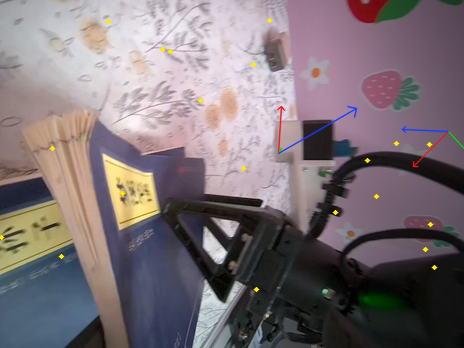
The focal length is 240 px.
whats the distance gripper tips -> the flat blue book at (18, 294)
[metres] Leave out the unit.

0.131

